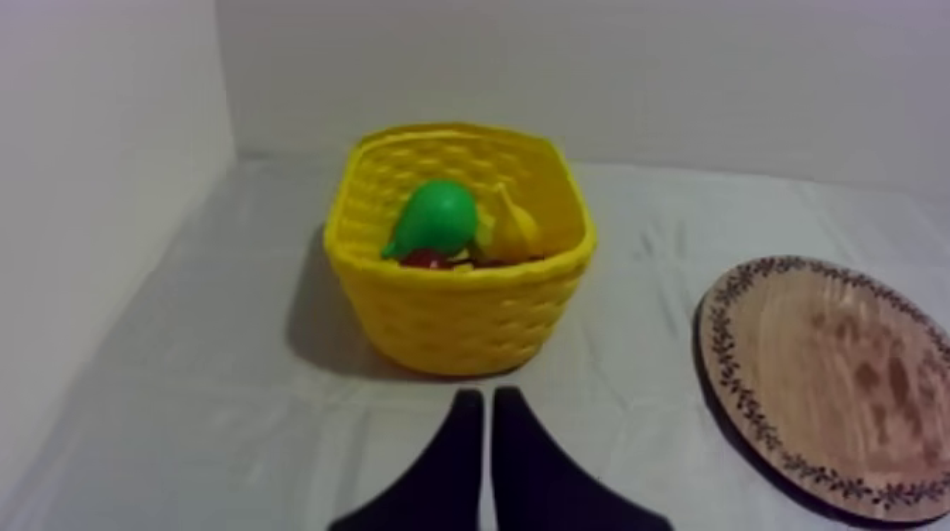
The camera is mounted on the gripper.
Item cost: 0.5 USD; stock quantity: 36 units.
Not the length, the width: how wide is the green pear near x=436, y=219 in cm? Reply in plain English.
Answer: About 7.0 centimetres, judging by the image.
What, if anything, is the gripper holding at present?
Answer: The gripper is not holding anything.
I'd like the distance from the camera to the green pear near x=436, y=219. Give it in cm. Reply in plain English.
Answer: It's 46.6 centimetres away.
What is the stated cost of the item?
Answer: The stated cost of the item is 0.5 USD.
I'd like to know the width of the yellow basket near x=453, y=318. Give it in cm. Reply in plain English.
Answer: Something like 18.5 centimetres.
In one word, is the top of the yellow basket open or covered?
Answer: Open
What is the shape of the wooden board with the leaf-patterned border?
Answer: Round and flat
